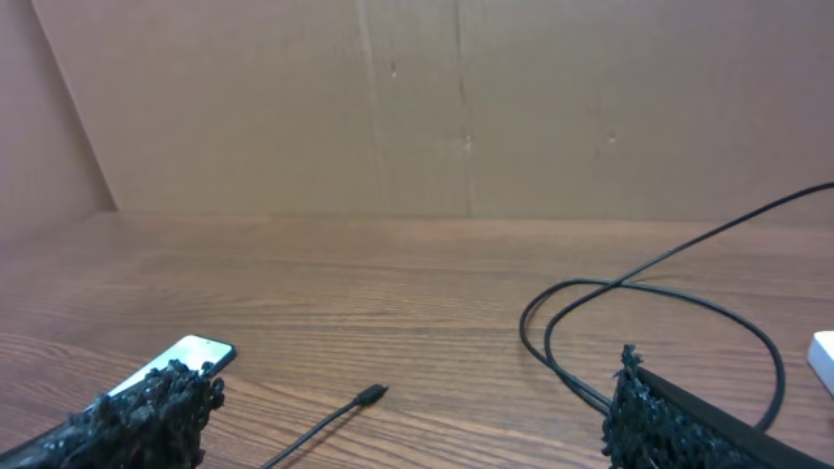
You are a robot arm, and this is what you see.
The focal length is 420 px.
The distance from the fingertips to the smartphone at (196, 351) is 409 millimeters.
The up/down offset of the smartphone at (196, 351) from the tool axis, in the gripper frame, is 216 millimeters down.
